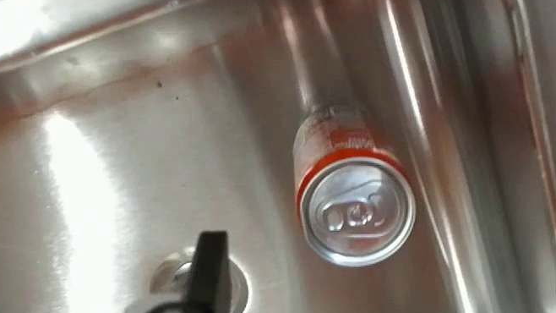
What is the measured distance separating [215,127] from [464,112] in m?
0.140

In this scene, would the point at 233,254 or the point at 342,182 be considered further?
the point at 233,254

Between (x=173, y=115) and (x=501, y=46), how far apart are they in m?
0.184

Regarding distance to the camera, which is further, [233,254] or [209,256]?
[233,254]

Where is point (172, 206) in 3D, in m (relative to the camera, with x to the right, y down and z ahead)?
(-0.065, 0.031, 0.379)

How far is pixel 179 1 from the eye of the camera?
0.834ft

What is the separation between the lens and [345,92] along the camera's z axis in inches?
13.94

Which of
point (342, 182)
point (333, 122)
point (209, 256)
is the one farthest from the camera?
point (333, 122)

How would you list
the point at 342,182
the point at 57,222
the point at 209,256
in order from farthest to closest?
the point at 57,222 > the point at 342,182 > the point at 209,256

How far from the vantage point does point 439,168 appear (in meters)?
0.360

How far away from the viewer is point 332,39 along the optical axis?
1.130ft

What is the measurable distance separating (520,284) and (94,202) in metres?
0.256

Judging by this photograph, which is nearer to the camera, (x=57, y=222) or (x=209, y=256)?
(x=209, y=256)

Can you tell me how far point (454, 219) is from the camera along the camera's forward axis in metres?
0.368

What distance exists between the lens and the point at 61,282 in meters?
0.397

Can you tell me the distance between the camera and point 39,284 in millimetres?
399

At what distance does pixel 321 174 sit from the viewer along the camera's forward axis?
0.275m

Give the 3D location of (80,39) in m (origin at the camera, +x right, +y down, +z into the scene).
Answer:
(-0.080, -0.047, 0.255)

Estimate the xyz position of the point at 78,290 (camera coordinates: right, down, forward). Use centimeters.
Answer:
(-13.0, 8.7, 39.9)

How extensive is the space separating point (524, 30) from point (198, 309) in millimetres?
193

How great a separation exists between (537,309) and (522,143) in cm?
11.0

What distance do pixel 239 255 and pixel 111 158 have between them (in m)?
0.098

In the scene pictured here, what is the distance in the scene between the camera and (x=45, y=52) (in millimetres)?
254
